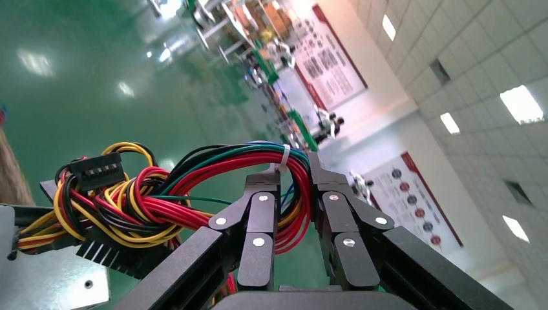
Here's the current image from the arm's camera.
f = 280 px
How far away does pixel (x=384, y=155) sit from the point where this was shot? ~706 centimeters.
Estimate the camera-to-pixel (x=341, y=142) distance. ~715 centimeters.
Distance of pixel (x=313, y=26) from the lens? ~713 centimeters.
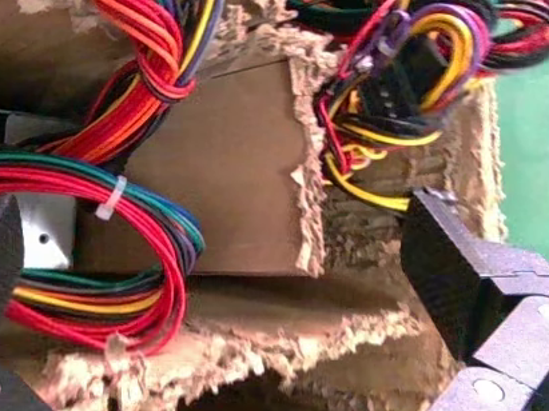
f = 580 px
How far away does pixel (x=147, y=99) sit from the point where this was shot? ~16 centimeters.
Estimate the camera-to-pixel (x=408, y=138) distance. ~20 centimeters.
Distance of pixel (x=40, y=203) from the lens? ~23 centimeters.
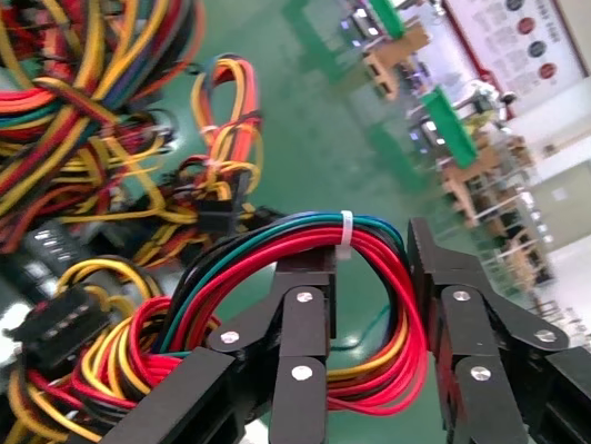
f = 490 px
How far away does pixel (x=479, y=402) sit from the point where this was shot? ~8 centimeters.
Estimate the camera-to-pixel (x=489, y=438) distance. ~7 centimeters.
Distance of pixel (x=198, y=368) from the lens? ~10 centimeters.
